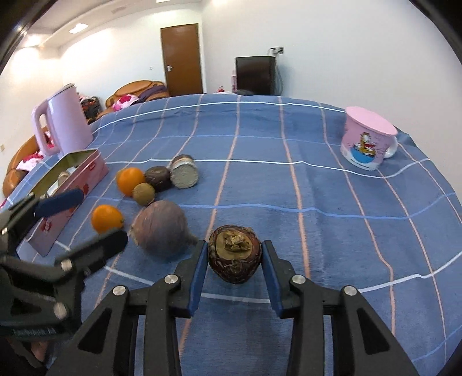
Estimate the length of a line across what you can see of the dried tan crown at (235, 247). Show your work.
Real span ≈ 4.0 cm
Edges: (235, 225), (235, 284)
Span in pixels = 284 - 225 = 59 px
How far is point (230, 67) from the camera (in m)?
2.174
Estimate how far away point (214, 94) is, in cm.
35.7
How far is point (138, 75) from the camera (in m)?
2.831
